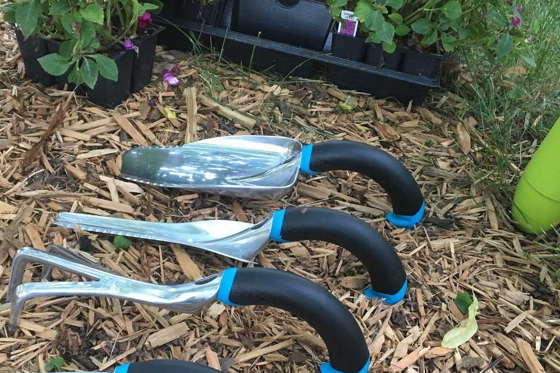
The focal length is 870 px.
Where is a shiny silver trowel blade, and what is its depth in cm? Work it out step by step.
Location: (181, 233)
Edge pixels: (54, 220), (268, 241)
Size in pixels = √((268 - 54)² + (241 - 220)²) = 215 px
True size ≈ 21.6 cm
Depth = focal length · true size / size in pixels = 870 · 21.6 / 215 = 87.4 cm
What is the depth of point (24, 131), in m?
1.00
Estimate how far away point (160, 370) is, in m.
0.70
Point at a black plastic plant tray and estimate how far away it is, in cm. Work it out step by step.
Location: (300, 61)
Edge pixels: (156, 19), (437, 86)
Size in pixels = √((437 - 156)² + (86 - 19)²) = 289 px
True size ≈ 37.7 cm
Depth = focal length · true size / size in pixels = 870 · 37.7 / 289 = 113.5 cm
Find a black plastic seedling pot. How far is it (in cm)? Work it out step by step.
Location: (280, 16)
Edge pixels: (232, 3), (329, 29)
Size in pixels = √((329 - 232)² + (29 - 3)²) = 100 px
True size ≈ 12.9 cm
Depth = focal length · true size / size in pixels = 870 · 12.9 / 100 = 112.2 cm
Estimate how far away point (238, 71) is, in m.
1.16
